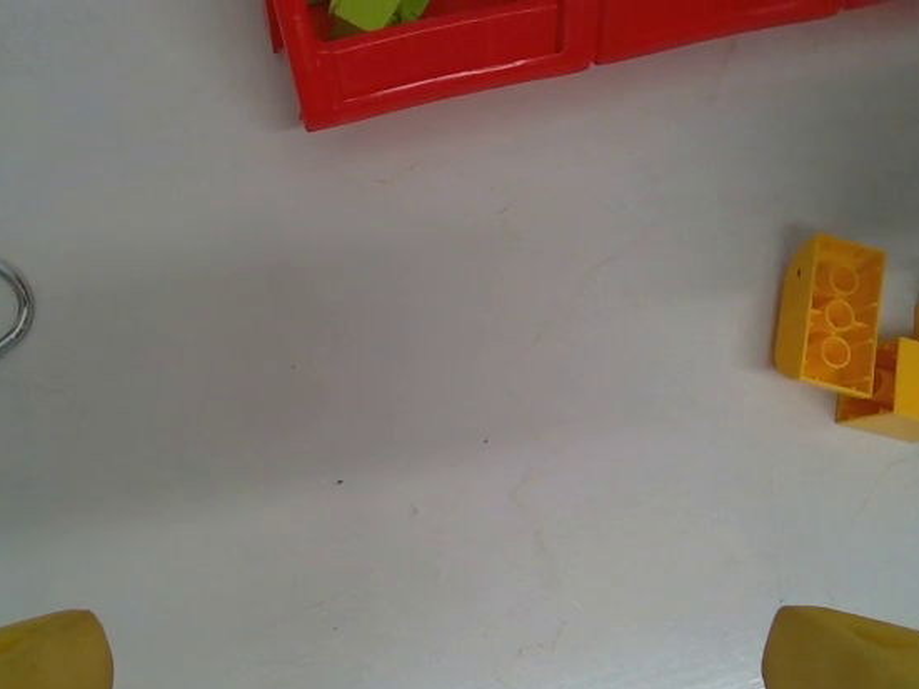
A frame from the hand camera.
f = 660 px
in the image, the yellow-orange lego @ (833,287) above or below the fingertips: above
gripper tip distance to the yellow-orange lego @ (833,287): 25.2 cm
